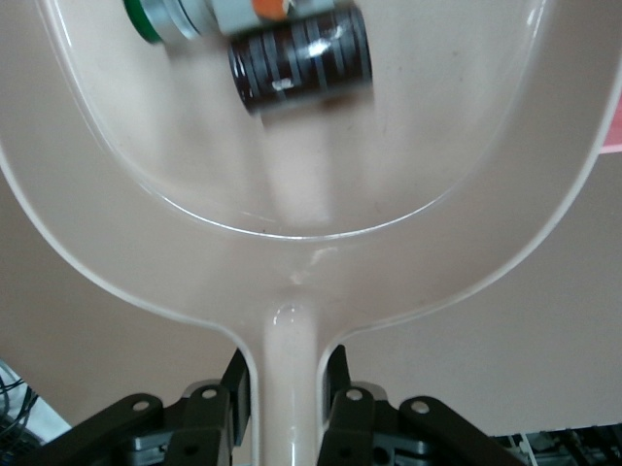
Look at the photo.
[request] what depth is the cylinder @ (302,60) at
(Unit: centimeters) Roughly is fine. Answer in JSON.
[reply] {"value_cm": 15}
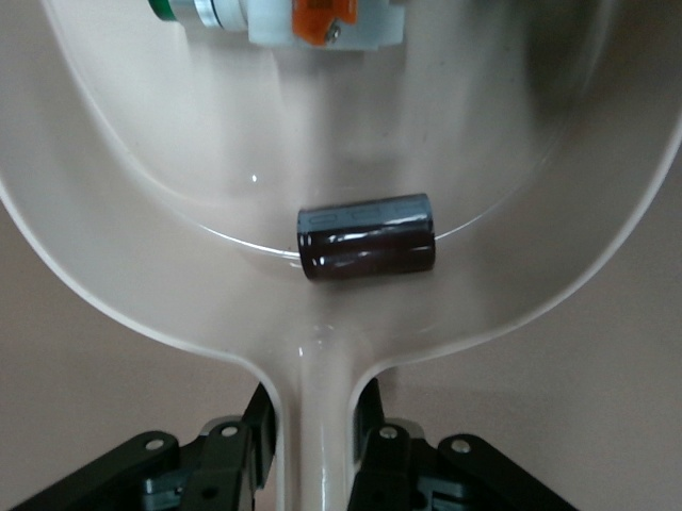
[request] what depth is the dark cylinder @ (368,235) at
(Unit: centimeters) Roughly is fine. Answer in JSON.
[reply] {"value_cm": 17}
